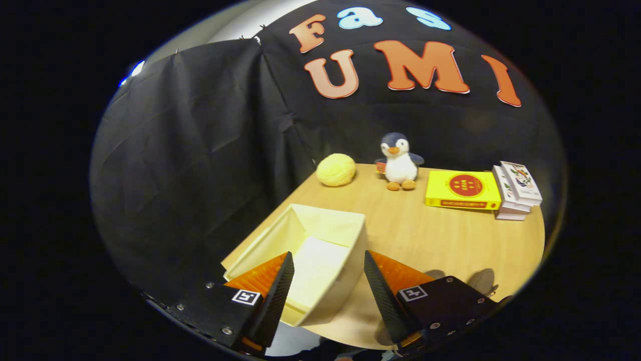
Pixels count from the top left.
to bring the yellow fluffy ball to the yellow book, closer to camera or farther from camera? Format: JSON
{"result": "closer"}
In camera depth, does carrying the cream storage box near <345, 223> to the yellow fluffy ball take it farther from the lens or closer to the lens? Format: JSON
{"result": "farther"}
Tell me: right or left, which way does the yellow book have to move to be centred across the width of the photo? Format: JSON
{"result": "left"}
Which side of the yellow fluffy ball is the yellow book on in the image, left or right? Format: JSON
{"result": "right"}
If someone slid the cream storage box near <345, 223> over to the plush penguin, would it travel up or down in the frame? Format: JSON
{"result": "up"}
